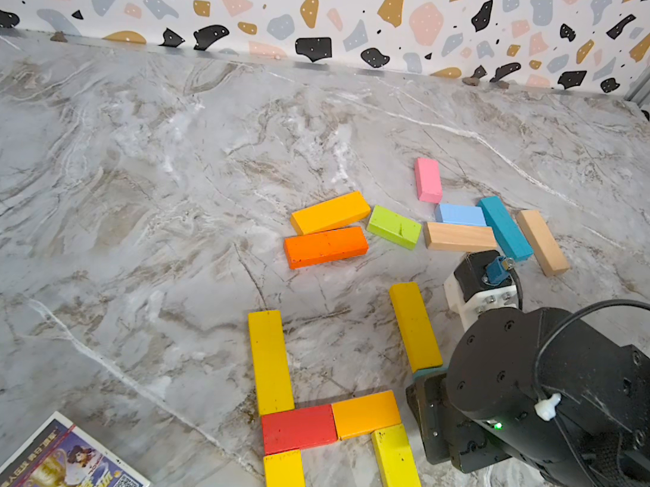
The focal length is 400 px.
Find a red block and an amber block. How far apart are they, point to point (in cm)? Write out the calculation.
Red block: pixel (299, 427), depth ~ 33.5 cm
Amber block: pixel (366, 414), depth ~ 35.4 cm
Offset across the image ~ 5.7 cm
Depth offset = 35.4 - 33.5 = 1.9 cm
Straight-line distance = sqrt(offset across the image**2 + depth offset**2) = sqrt(5.7**2 + 1.9**2) = 6.0 cm
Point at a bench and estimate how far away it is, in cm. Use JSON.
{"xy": [73, 210], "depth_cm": 39.3}
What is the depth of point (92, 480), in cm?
28.3
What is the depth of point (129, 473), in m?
0.291
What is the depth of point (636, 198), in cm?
62.4
